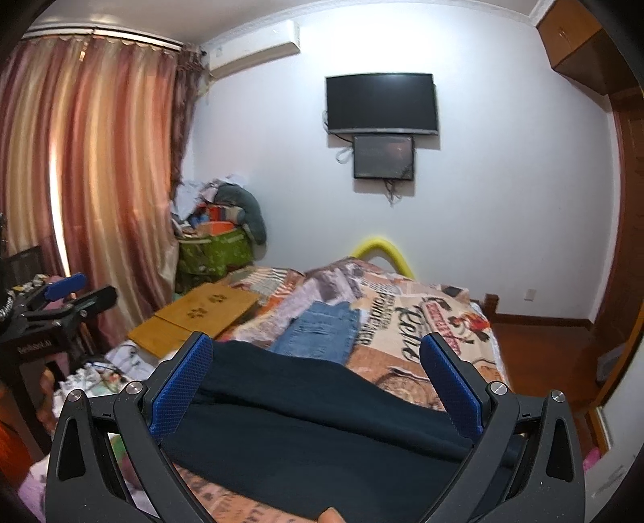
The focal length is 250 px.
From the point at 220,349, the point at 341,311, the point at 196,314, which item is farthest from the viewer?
the point at 196,314

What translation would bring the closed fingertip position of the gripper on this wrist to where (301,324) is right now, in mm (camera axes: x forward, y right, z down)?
(549, -38, 124)

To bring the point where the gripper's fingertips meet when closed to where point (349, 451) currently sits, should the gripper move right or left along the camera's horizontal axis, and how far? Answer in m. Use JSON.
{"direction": "right", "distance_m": 0.051}

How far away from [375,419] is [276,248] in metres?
1.74

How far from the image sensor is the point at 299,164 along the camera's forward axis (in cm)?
170.1

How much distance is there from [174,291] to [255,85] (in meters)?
1.77

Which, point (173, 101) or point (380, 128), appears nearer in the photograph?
point (380, 128)

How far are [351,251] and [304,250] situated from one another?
1.196 feet

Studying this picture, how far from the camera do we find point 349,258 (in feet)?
3.69

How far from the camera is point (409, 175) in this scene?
4.554 feet

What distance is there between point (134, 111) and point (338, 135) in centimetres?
157.6

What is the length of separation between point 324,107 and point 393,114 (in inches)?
19.58

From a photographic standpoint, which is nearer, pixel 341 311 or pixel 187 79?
pixel 341 311

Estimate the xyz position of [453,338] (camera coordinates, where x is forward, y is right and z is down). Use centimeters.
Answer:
(59.9, 39.0, 20.2)

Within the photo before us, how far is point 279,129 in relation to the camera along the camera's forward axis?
165.8 centimetres

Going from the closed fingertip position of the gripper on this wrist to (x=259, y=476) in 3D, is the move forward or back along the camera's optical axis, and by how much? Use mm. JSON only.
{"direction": "forward", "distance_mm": 114}

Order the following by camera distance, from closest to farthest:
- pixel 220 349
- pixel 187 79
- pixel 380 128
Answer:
pixel 220 349 → pixel 380 128 → pixel 187 79

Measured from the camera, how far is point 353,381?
0.44 m

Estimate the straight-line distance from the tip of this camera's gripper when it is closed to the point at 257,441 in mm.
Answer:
308

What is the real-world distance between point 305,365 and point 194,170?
88.46 inches

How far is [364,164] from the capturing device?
57.84 inches

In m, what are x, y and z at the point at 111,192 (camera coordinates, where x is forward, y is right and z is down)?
(1.202, -1.370, -0.499)

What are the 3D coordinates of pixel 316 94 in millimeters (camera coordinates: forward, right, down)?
(1473, 9, -1230)

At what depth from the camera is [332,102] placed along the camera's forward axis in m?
1.40

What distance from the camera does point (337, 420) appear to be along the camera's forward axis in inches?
13.76

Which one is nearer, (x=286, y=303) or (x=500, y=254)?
(x=286, y=303)

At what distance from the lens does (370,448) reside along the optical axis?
29.9 centimetres
